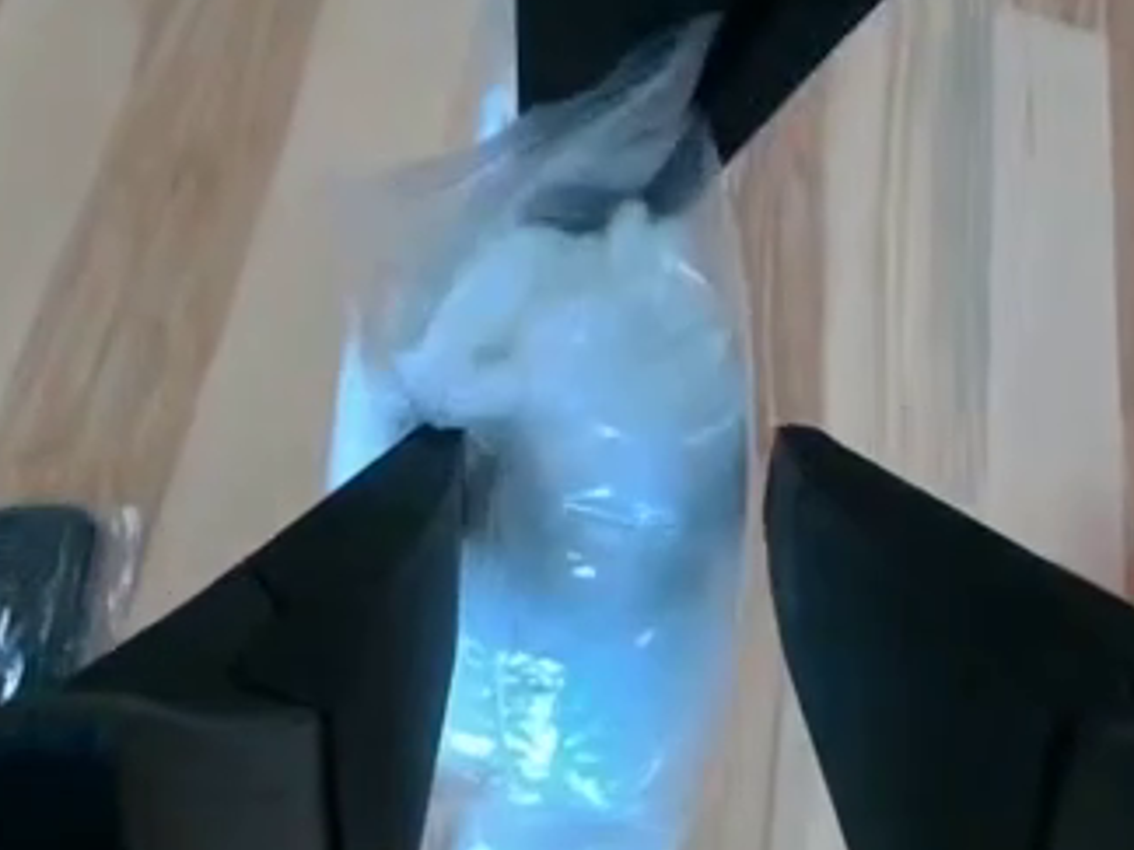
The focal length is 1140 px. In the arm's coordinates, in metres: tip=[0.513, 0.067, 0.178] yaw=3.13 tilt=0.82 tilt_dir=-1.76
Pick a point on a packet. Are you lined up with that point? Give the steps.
Packet: pixel (579, 393)
Where the gripper would land, going straight down: (604, 485)
Offset right in the image ≈ -0.004 m
Offset up in the image ≈ 0.008 m
Image right, in the arm's axes = (cos(yaw), sin(yaw)) = (cos(3.13), sin(3.13)) = (-1.000, 0.012)
Image up, in the arm's axes = (-sin(yaw), cos(yaw)) = (-0.012, -1.000)
Move = offset right * image right + offset up * image up = -0.004 * (-1.000, 0.012) + 0.008 * (-0.012, -1.000) = (0.004, -0.008) m
New position = tip + move = (0.513, 0.067) + (0.004, -0.008) = (0.517, 0.059) m
Distance to move = sqrt(0.004^2 + (-0.008)^2) = 0.009 m
Lined up (within 0.02 m)? 0.009 < 0.02, so yes
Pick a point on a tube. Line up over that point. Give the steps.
Tube: pixel (26, 578)
Where the gripper would land, going straight down: (604, 485)
Offset right in the image ≈ -0.092 m
Offset up in the image ≈ 0.020 m, after correcting for the viewing angle (in raw pixels, the point is below the landing spot)
Image right, in the arm's axes = (cos(yaw), sin(yaw)) = (cos(3.13), sin(3.13)) = (-1.000, 0.012)
Image up, in the arm's axes = (-sin(yaw), cos(yaw)) = (-0.012, -1.000)
Move = offset right * image right + offset up * image up = -0.092 * (-1.000, 0.012) + 0.020 * (-0.012, -1.000) = (0.092, -0.021) m
New position = tip + move = (0.513, 0.067) + (0.092, -0.021) = (0.605, 0.046) m
Distance to move = sqrt(0.092^2 + (-0.021)^2) = 0.094 m
Lined up already (within 0.02 m)? 0.094 >= 0.02, so no
